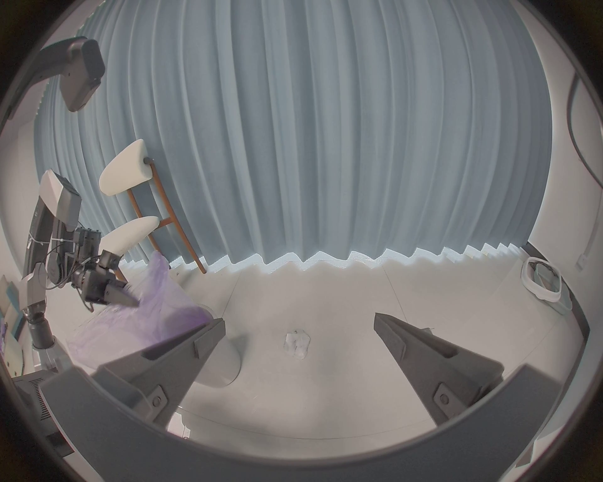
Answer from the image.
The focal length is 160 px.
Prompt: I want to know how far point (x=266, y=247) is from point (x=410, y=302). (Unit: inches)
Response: 29.7 inches

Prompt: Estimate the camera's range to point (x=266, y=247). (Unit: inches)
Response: 33.5 inches

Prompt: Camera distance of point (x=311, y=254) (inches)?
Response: 35.8 inches

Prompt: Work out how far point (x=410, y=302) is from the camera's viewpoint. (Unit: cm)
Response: 62.3 centimeters

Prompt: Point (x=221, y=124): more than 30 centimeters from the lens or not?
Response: yes

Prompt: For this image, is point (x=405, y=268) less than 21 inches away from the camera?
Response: no

